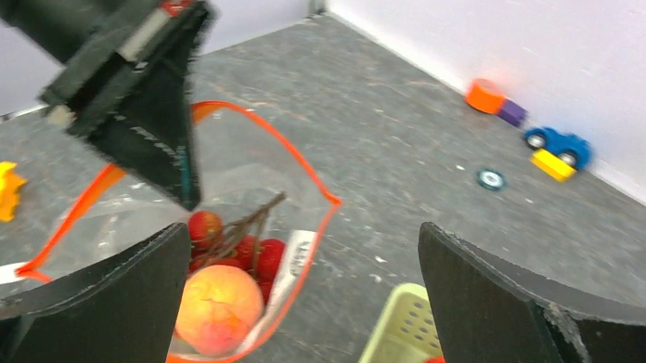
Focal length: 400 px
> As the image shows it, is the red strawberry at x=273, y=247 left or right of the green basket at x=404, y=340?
Left
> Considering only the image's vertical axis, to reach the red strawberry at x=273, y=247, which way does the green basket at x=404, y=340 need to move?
Up
